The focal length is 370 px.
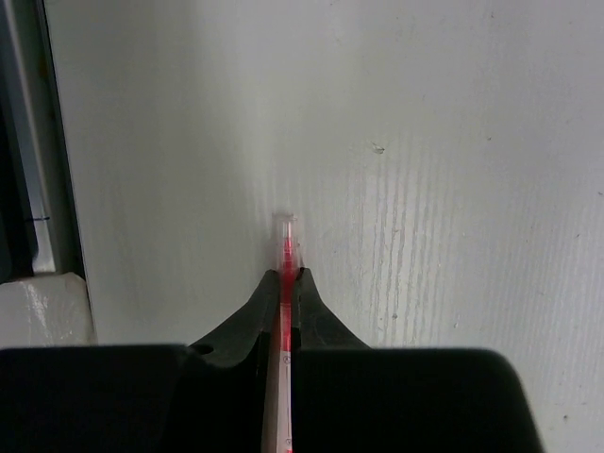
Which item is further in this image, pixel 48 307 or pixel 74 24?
pixel 48 307

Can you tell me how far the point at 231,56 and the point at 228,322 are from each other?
0.303 ft

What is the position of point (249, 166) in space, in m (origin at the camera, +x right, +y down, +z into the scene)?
(-0.020, -0.023, 0.140)

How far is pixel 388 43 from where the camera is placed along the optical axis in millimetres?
134

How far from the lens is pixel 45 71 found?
12.9cm

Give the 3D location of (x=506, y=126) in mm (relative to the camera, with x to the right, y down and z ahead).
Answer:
(79, -40, 145)

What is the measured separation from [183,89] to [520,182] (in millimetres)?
136

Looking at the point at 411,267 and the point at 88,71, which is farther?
the point at 411,267

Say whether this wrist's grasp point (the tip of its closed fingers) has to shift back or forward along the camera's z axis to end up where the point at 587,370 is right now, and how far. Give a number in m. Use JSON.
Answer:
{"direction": "forward", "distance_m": 0.028}

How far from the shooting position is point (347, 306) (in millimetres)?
157

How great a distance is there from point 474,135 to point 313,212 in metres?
0.069

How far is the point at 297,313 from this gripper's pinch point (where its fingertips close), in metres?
0.054

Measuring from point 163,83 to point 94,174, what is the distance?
1.64 inches

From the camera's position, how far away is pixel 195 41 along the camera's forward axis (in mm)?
128

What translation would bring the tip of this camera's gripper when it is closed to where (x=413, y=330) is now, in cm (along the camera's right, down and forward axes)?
(5.3, 2.5, 1.3)

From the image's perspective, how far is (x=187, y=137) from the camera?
135 mm

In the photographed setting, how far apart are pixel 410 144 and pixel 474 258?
56 mm

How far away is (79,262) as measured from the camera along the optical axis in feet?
0.477

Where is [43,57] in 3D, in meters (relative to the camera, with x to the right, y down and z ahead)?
(-0.090, -0.060, 0.128)

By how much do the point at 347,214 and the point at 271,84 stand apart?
56 millimetres

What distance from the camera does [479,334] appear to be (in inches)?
6.54

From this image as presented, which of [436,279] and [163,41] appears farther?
[436,279]

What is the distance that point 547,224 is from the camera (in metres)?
0.157

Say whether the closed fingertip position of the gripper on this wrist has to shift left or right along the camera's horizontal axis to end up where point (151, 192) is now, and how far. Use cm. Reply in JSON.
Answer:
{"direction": "left", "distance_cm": 5.2}

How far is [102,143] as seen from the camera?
0.437 ft
